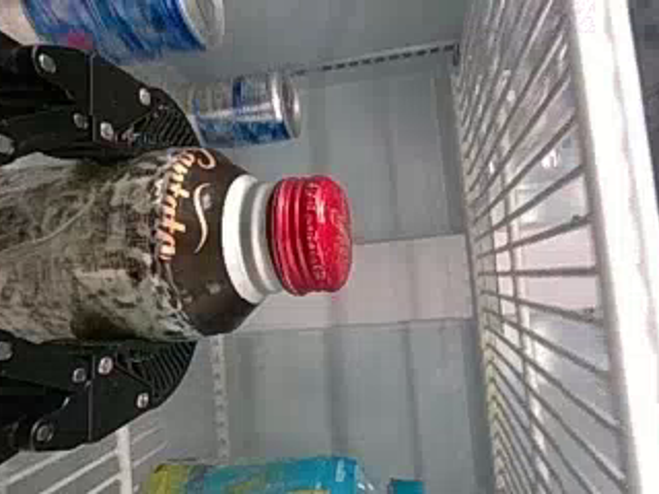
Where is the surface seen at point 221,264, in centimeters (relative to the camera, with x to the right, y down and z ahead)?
(-3.3, 0.5, 13.9)

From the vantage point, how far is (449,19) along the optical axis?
392 mm

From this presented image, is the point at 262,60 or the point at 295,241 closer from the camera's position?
the point at 295,241

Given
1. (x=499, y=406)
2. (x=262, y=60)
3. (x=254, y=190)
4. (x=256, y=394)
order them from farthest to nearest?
(x=256, y=394)
(x=262, y=60)
(x=499, y=406)
(x=254, y=190)

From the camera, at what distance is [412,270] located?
45.4 centimetres

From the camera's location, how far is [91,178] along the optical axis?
0.15 meters

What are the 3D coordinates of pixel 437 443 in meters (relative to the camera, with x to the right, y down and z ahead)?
(0.112, 0.203, 0.457)

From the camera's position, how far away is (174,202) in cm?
13.6

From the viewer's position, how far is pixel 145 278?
13.5 centimetres

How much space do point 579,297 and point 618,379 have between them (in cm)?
34.5

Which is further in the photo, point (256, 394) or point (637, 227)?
point (256, 394)

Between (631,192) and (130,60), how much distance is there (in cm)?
21.1

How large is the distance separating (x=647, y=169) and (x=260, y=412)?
0.46 metres

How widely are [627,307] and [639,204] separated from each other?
1.10 inches

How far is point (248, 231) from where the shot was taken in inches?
5.52

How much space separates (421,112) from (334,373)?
0.30 m

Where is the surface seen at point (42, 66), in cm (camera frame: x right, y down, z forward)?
(-7.1, -4.5, 11.2)

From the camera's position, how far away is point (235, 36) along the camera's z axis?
40.3 cm

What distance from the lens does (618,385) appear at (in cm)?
11.7

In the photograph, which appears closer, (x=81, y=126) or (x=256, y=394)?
(x=81, y=126)

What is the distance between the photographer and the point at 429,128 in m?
0.47

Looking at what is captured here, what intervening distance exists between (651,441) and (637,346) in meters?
0.02

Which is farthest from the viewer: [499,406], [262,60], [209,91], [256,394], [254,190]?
[256,394]
